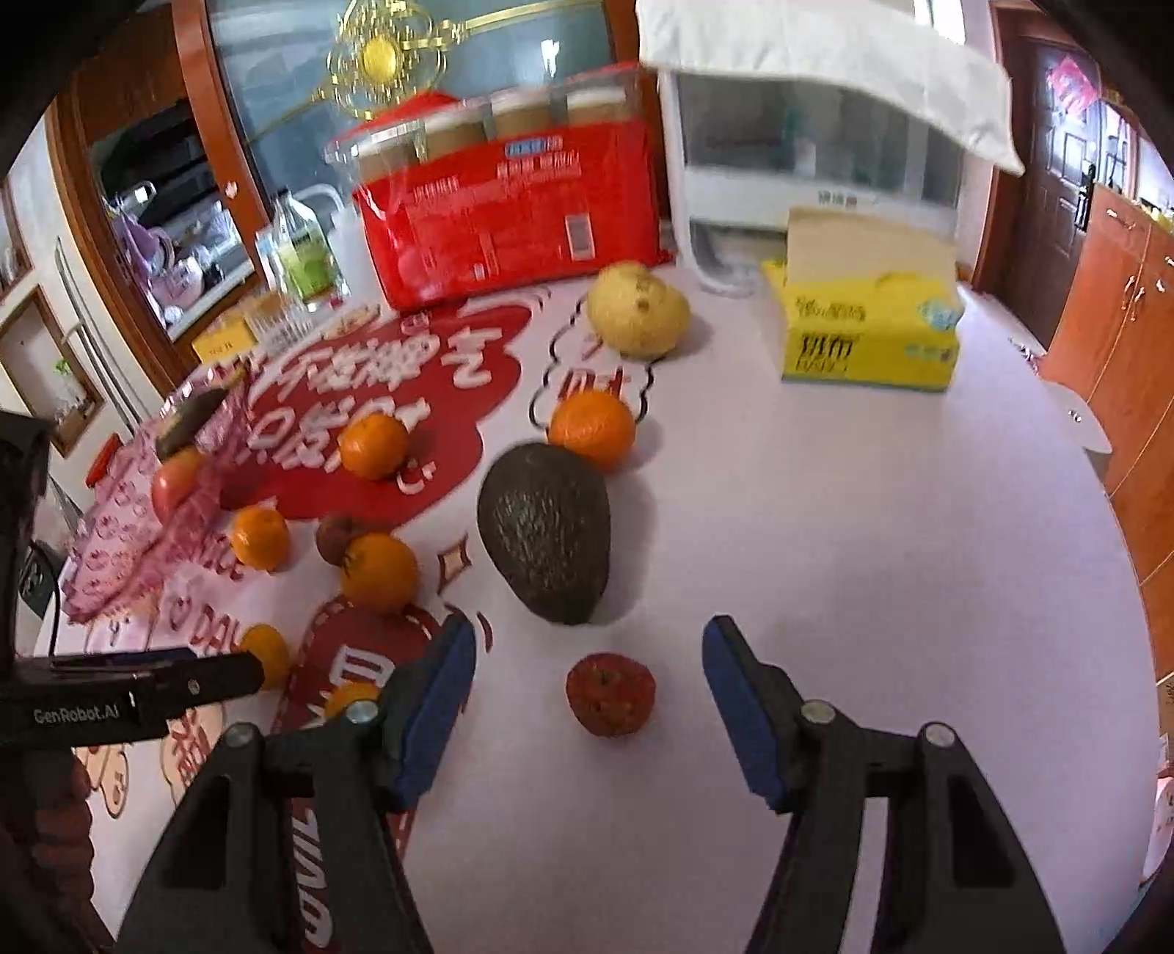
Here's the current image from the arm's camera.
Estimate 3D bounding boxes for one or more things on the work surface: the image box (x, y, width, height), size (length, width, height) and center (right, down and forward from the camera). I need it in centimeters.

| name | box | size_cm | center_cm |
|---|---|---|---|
| brown round fruit | [566, 653, 90, 84] | [3.1, 2.8, 2.6] | [0.9, 8.0, 14.9] |
| dark green avocado | [477, 443, 133, 182] | [5.9, 5.7, 5.1] | [-1.6, 2.8, 18.3] |
| orange fruit | [340, 533, 79, 81] | [3.5, 3.1, 3.4] | [-9.5, 4.8, 19.3] |

